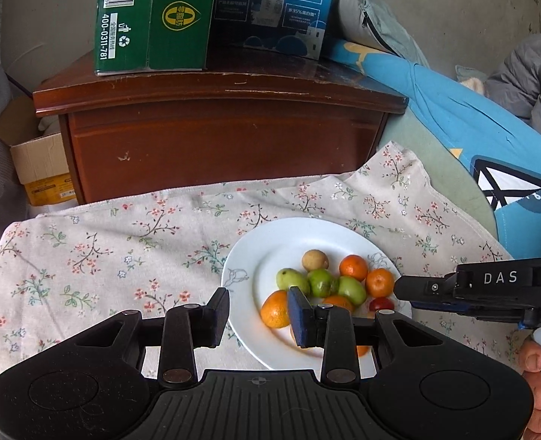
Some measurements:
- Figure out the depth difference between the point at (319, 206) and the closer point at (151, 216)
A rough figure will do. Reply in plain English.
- The point at (319, 206) is 8 cm farther back.
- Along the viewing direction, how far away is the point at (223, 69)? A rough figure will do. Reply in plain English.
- Close to 27 cm.
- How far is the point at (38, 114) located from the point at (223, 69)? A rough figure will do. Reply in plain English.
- It's about 20 cm.
